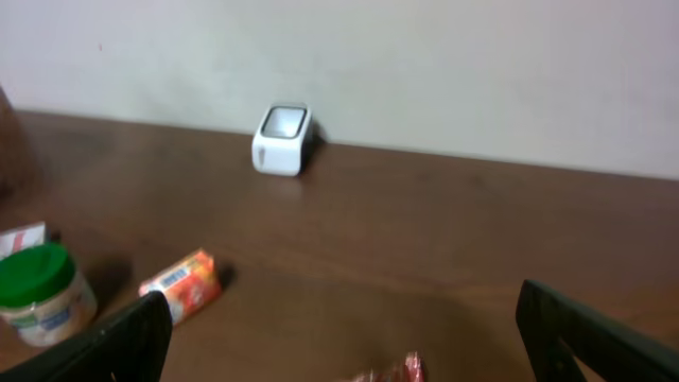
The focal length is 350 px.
sideways offset the green-lidded jar vs gripper Answer: 10.6 inches to the left.
